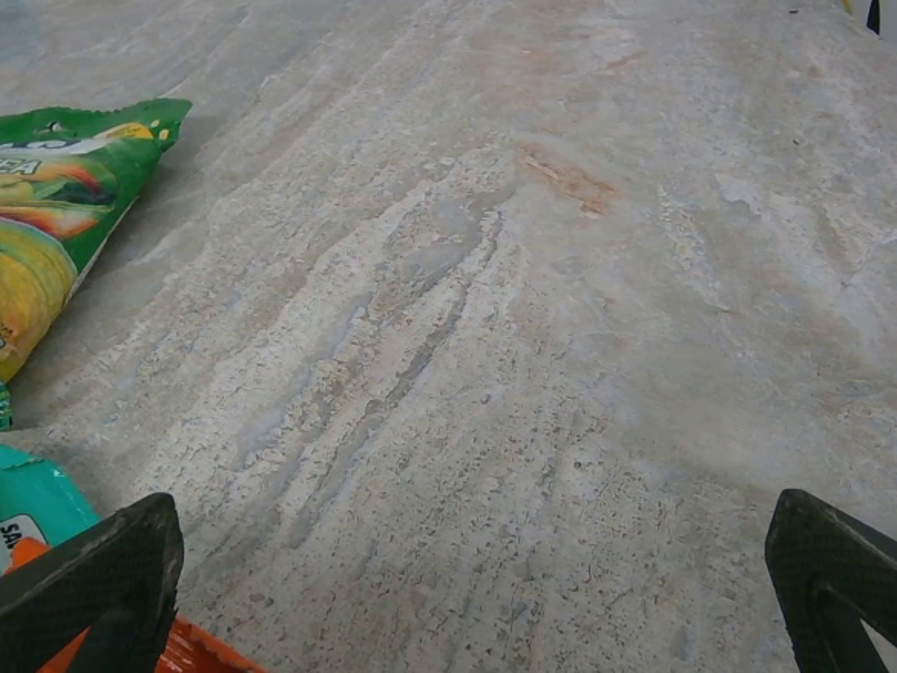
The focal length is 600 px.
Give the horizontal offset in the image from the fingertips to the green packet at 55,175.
left 0.145 m

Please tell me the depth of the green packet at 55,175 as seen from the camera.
0.205 m

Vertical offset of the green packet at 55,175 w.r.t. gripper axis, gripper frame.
up 0.023 m

